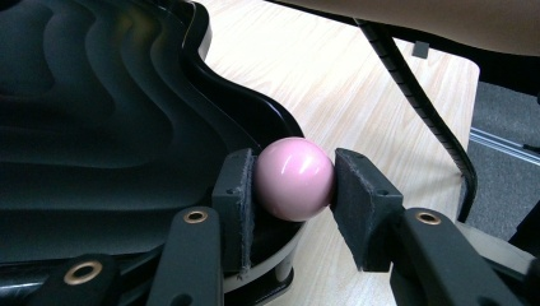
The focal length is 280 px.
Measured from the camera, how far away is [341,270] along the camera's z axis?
8.31 inches

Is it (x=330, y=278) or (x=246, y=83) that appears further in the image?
(x=246, y=83)

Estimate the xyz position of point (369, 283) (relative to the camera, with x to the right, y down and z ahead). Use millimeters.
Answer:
(75, 97, 206)

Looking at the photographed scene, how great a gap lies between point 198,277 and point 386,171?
0.846 ft

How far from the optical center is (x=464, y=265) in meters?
0.053

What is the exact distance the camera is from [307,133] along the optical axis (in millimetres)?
303

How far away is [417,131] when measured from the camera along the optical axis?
0.312 m

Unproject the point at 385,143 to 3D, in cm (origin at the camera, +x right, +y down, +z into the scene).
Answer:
(12.4, -1.1, 29.8)

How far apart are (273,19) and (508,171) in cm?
122.7

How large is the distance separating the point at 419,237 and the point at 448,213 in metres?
0.228

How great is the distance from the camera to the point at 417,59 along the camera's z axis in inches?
16.05

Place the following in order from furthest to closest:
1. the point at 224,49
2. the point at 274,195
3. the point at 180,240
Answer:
the point at 224,49 → the point at 274,195 → the point at 180,240

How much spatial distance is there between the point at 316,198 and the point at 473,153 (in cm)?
139.4

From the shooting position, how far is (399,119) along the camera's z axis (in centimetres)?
32.4

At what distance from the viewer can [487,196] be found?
105.3 cm

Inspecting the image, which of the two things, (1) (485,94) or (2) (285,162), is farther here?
(1) (485,94)

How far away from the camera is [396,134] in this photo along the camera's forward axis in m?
0.307
